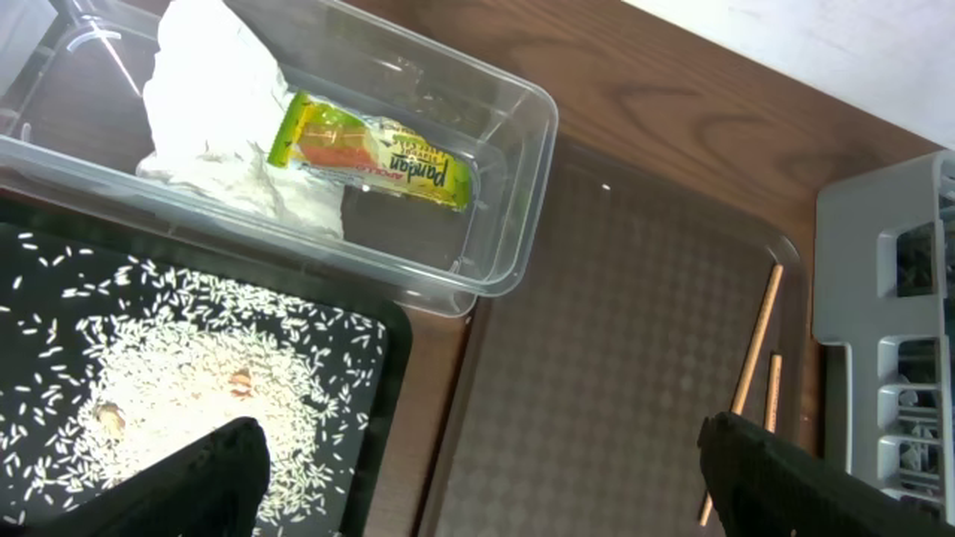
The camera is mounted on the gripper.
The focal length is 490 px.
Operator: Along the viewing direction, how far away is the dark brown serving tray at (605, 357), in inches? Leave out the unit.
Robot: 15.2
Operator: Tell me the sideways offset of the dark brown serving tray at (605, 357) relative to the end effector. (Unit: inches)
Robot: right 3.9
